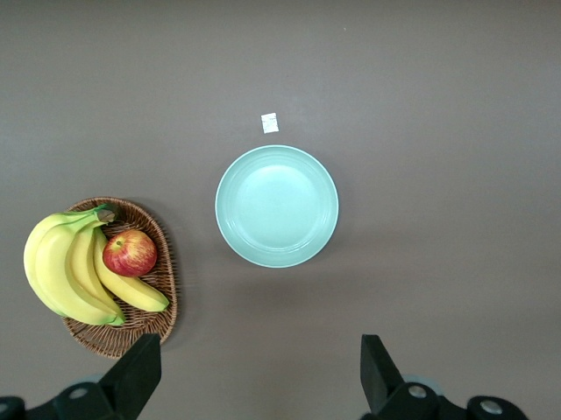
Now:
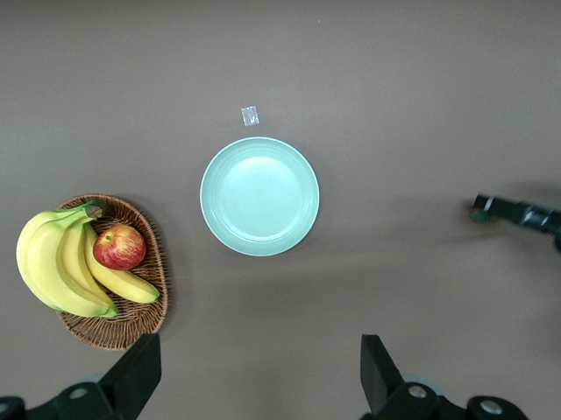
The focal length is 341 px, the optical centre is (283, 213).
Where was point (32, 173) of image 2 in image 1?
[43, 173]
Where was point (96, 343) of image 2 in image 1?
[101, 351]
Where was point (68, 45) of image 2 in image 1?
[86, 43]
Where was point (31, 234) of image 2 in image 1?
[41, 238]
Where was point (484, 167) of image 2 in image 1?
[508, 184]
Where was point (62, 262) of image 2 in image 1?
[71, 267]
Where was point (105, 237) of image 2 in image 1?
[116, 242]
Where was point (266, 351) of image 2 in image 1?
[275, 365]
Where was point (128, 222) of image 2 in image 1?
[139, 227]
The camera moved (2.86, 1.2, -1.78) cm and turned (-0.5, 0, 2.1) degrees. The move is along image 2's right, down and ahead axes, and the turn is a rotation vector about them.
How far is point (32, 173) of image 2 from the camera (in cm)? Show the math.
Match in image 1: (43, 173)
Lens distortion: small
Corrected for the turn = (43, 173) rotated by (0.5, 0, -2.1) degrees = (41, 179)
Parallax in x = 41 - 32 = 9 px, too small to triangulate
Depth by eye ≈ 59.2 cm
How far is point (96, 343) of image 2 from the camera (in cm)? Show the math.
Match in image 1: (101, 351)
Lens distortion: small
Corrected for the turn = (101, 351) rotated by (0.5, 0, -2.1) degrees = (107, 354)
Parallax in x = 107 - 96 = 11 px
Pixels from centre = 107 - 283 = -176 px
Depth = (focal length * move right - pixels from centre * move ahead) / parallax = (341 * 2.86 - (-176) * (-1.78)) / 11 = (975.26 - 313.28) / 11 = 661.98 / 11 = 60.2 cm
